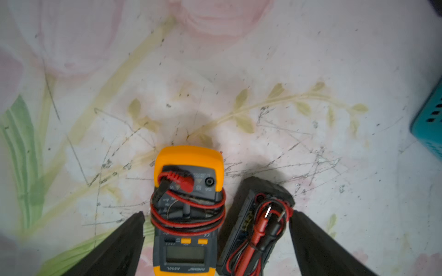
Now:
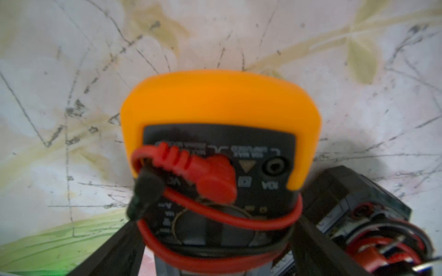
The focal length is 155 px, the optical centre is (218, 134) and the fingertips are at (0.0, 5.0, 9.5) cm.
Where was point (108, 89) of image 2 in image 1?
[123, 152]
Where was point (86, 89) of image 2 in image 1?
[113, 154]
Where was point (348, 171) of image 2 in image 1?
[254, 178]
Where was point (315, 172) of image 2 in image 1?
[240, 182]
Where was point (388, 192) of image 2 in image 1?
[277, 187]
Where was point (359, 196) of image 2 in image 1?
[256, 190]
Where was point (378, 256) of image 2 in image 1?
[264, 219]
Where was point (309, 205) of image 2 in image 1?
[237, 202]
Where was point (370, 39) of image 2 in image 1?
[244, 115]
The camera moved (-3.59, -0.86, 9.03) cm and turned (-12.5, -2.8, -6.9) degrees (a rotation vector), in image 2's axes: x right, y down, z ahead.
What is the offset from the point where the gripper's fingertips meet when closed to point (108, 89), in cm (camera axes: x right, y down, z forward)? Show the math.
Same point in image 1: (123, 152)
Lens distortion: small
Without the rotation = (123, 152) rotated by (12.5, 2.8, 6.9) degrees = (133, 107)
Disparity in x = 133 - 108 = 25 px
Pixels from centre = 133 - 218 = -85 px
Depth = (focal length * move right - pixels from centre * move ahead) / disparity = (155 * (-3.59) - (-85) * 9.03) / 25 = (-556.45 - (-767.55)) / 25 = 211.1 / 25 = 8.4 cm
Right of the camera ~ -5.9 cm
Down from the camera ~ -2.3 cm
Offset = (right, down, depth) - fingertips = (-5.9, -2.3, 8.4) - (0.0, 5.0, 9.5) = (-5.9, -7.3, -1.1) cm
Would closing now pinch that exact spot? no
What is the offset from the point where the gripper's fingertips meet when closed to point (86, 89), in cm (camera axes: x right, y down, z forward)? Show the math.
Same point in image 1: (113, 154)
Lens distortion: small
Without the rotation = (113, 154) rotated by (12.5, 2.8, 6.9) degrees = (124, 108)
Disparity in x = 124 - 86 = 38 px
Pixels from centre = 124 - 218 = -94 px
Depth = (focal length * move right - pixels from centre * move ahead) / disparity = (155 * (-3.59) - (-94) * 9.03) / 38 = (-556.45 - (-848.82)) / 38 = 292.37 / 38 = 7.7 cm
Right of the camera = (x - centre x) * depth / focal length = (86 - 218) * 7.7 / 155 = -6.6 cm
Down from the camera = (y - centre y) * depth / focal length = (89 - 134) * 7.7 / 155 = -2.2 cm
Offset = (right, down, depth) - fingertips = (-6.6, -2.2, 7.7) - (0.0, 5.0, 9.5) = (-6.6, -7.2, -1.8) cm
Would closing now pinch that exact spot? no
